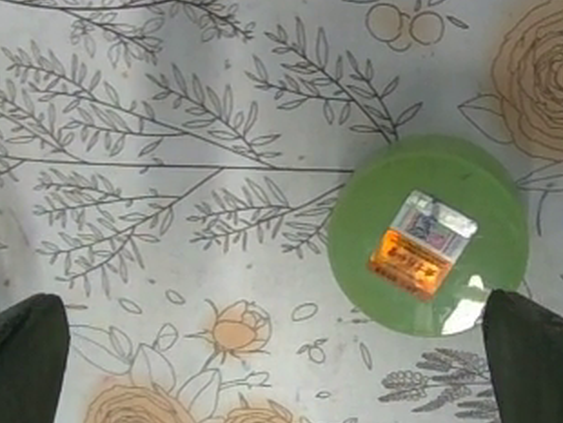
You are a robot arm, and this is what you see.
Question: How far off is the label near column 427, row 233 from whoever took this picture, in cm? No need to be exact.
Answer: Around 19 centimeters

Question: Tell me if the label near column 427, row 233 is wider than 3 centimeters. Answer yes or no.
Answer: No

